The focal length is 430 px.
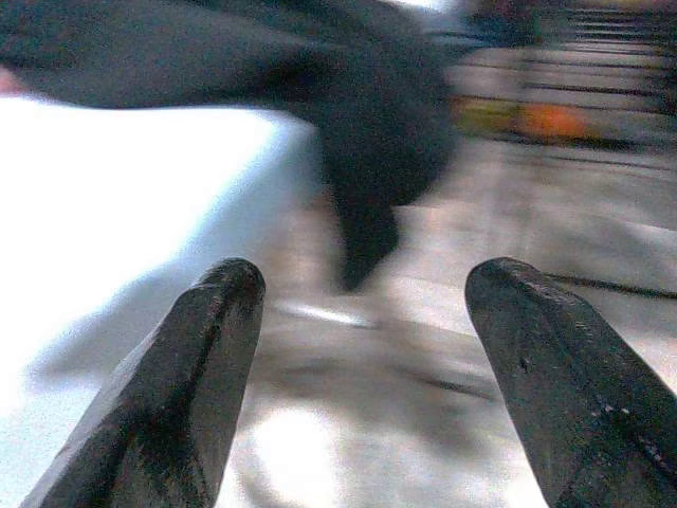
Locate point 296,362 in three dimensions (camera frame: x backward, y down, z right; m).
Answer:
(-0.915, 0.234, -0.099)

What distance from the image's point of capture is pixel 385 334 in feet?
3.19

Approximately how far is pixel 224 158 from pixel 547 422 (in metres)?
0.17

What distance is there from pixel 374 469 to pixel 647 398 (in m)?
0.81

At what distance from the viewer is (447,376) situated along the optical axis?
90.3 cm

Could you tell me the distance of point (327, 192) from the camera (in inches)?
10.17

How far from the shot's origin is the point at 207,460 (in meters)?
0.07

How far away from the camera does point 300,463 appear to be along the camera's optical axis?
0.78 meters

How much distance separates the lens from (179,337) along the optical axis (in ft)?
0.21

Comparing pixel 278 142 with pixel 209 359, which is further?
pixel 278 142

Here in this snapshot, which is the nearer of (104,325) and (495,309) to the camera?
(495,309)

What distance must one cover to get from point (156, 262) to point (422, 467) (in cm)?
76.9

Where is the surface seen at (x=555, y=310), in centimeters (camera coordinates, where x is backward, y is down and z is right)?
(-7.2, 1.0, 3.6)

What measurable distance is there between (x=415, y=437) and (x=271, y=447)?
271 millimetres

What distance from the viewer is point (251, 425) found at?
823mm

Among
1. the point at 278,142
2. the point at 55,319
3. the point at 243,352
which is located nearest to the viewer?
the point at 243,352

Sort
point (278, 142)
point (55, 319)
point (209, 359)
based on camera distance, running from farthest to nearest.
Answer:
point (278, 142), point (55, 319), point (209, 359)

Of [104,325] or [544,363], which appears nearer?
[544,363]

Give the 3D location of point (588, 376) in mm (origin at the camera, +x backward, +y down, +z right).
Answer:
(-61, 18, 35)

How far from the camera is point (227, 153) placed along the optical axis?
0.659 feet

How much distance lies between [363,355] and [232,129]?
78.1cm

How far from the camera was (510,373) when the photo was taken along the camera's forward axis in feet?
0.27

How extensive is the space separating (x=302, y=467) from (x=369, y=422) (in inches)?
5.92
